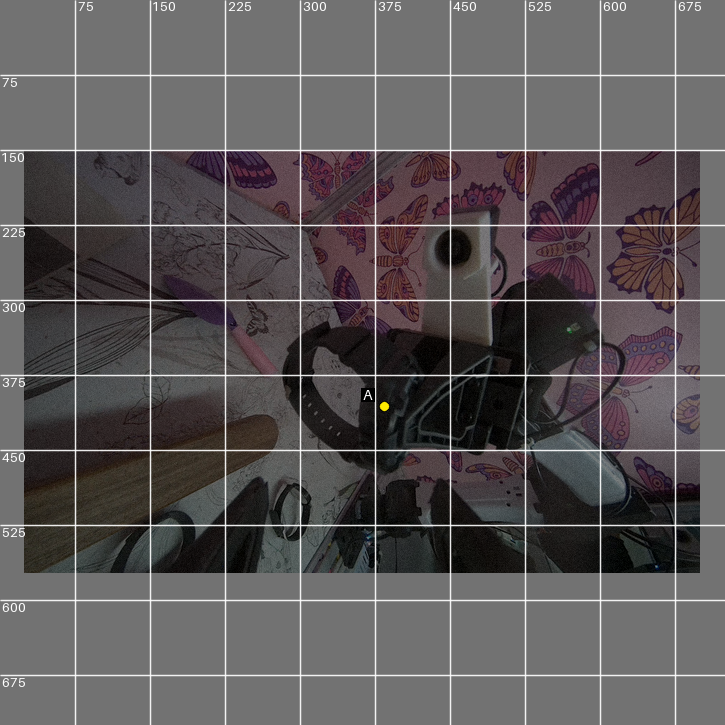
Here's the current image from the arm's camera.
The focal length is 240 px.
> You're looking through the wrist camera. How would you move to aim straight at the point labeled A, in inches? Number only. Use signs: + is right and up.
[0.5, 1.0]
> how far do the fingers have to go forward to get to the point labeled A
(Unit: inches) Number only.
0.7
